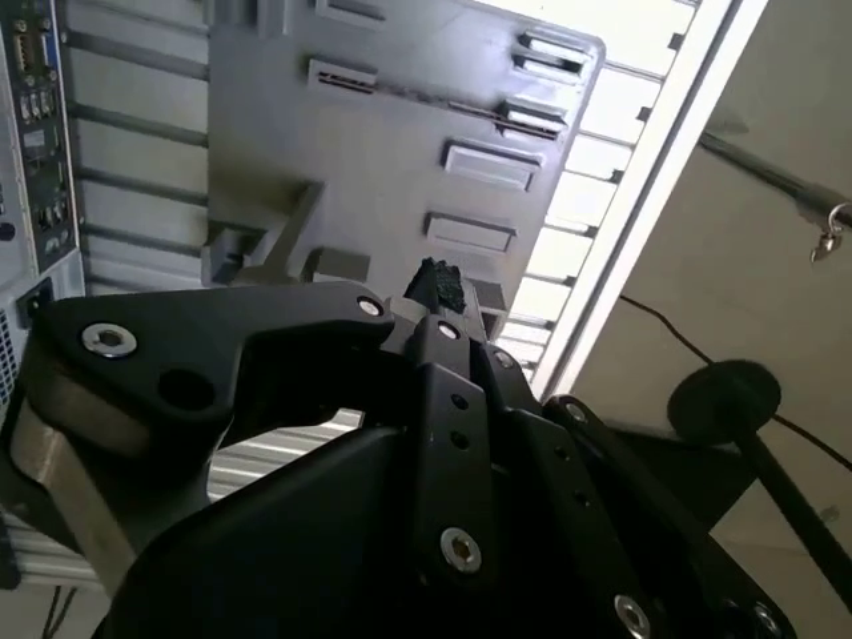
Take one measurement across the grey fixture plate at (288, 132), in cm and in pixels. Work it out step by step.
Real span ≈ 21.9 cm
Opposite edges: (209, 139), (566, 154)
Span in pixels = √((566 - 209)² + (154 - 139)²) = 357 px
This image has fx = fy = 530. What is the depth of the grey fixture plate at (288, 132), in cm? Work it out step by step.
Depth = focal length × real span / span in pixels = 530 × 21.9 / 357 = 32.5 cm
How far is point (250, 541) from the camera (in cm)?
6.1
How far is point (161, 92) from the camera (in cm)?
31.0
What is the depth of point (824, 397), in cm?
154.0
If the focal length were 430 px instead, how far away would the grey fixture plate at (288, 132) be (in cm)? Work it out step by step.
Depth = focal length × real span / span in pixels = 430 × 21.9 / 357 = 26.4 cm
